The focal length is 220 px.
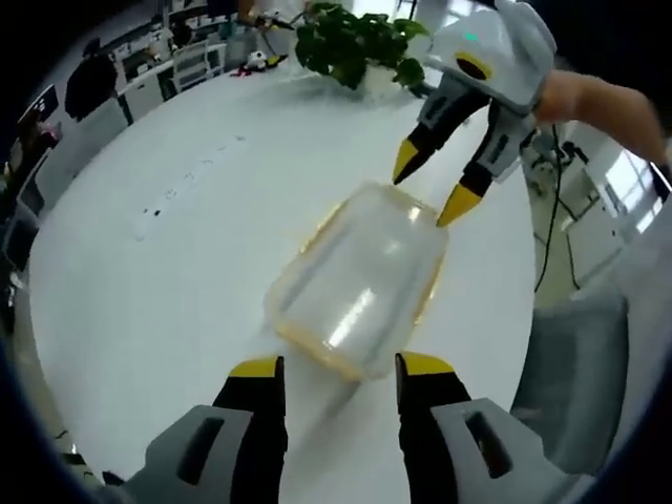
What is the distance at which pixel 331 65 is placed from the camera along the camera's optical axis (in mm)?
425

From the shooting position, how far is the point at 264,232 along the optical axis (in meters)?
0.261

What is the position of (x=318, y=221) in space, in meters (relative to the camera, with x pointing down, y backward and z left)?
(-0.040, -0.279, 0.028)

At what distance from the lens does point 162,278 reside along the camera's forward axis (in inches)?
8.22

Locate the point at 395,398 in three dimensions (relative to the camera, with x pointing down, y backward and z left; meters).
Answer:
(0.148, -0.186, -0.055)

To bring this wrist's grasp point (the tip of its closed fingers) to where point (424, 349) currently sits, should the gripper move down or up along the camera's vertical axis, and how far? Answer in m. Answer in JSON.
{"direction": "down", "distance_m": 0.055}

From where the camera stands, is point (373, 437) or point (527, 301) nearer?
point (373, 437)

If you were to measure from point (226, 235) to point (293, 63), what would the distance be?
0.733m

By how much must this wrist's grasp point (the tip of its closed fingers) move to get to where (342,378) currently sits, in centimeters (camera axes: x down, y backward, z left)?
(7.2, -6.8, -0.4)

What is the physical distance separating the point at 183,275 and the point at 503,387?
0.431 meters

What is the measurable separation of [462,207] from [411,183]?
19.5cm

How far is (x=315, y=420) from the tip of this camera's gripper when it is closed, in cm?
11.9

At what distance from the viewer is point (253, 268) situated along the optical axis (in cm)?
23.6

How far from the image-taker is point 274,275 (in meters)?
0.236

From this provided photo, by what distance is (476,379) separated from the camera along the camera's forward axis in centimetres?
20.0

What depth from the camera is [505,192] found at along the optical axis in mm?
395

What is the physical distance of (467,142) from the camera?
482 mm

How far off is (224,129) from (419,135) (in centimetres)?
40.1

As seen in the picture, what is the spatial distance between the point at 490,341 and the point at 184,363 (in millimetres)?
365

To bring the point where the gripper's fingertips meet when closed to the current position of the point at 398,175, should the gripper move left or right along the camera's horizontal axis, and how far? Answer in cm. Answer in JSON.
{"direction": "right", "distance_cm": 5.9}

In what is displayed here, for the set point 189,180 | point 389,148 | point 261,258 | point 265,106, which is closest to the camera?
point 261,258

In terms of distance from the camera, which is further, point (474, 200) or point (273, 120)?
point (273, 120)

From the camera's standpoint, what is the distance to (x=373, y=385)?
7.55 inches

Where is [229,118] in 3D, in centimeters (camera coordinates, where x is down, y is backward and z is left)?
(-31.0, -39.7, 25.7)

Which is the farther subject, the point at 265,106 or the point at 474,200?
the point at 265,106

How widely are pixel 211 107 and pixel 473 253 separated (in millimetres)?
684

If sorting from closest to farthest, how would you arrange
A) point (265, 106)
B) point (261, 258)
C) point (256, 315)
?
point (256, 315) → point (261, 258) → point (265, 106)
